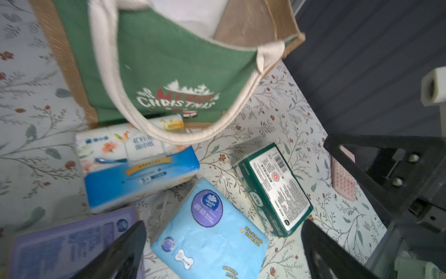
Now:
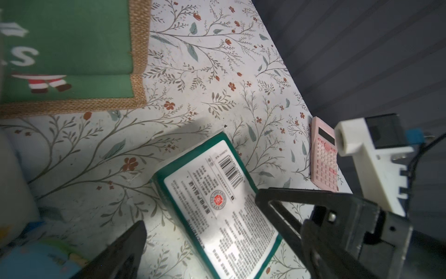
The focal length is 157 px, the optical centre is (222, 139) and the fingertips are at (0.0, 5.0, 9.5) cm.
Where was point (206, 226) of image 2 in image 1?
[271, 188]
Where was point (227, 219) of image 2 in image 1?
[280, 187]
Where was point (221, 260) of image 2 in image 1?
[279, 207]
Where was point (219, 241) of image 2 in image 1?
[277, 197]
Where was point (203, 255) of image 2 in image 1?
[268, 204]
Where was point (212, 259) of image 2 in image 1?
[274, 205]
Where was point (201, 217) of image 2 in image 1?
[268, 183]
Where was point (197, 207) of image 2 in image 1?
[265, 178]
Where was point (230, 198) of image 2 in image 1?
[281, 177]
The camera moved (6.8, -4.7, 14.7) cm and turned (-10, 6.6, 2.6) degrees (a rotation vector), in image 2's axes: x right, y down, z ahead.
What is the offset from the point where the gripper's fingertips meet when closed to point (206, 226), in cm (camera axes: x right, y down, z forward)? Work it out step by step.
Same point in image 1: (271, 188)
Lens distortion: small
Corrected for the turn = (271, 188) rotated by (10, -6.6, -2.6) degrees = (252, 157)
Disparity in y = 157 - 226 = -69 px
Pixels from centre = 157 - 139 = 18 px
Depth = (focal length · move down - pixels from centre · move ahead) / disparity = (157 · (-4.7) - 18 · 14.7) / (-69) = (-737.9 - 264.6) / (-69) = -1002.5 / (-69) = 14.5 cm
Right of the camera ≈ -1.5 cm
Down from the camera ≈ 7.6 cm
From the fingertips = (right, down, depth) - fingertips = (-1.5, 7.6, 14.5) - (0.0, 5.0, 9.5) = (-1.5, 2.6, 5.0) cm
Between the fingers? no
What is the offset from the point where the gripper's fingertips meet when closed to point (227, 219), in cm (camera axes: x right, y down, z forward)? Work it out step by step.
Same point in image 1: (280, 187)
Lens distortion: small
Corrected for the turn = (280, 187) rotated by (10, -6.6, -2.6) degrees = (260, 155)
Disparity in y = 155 - 219 = -64 px
Pixels from centre = 155 - 139 = 16 px
Depth = (focal length · move down - pixels from centre · move ahead) / disparity = (157 · (-4.7) - 16 · 14.7) / (-64) = (-737.9 - 235.2) / (-64) = -973.1 / (-64) = 15.2 cm
Right of the camera ≈ 0.4 cm
Down from the camera ≈ 7.3 cm
From the fingertips = (right, down, depth) - fingertips = (0.4, 7.3, 15.2) - (0.0, 5.0, 9.5) = (0.4, 2.3, 5.7) cm
Between the fingers? no
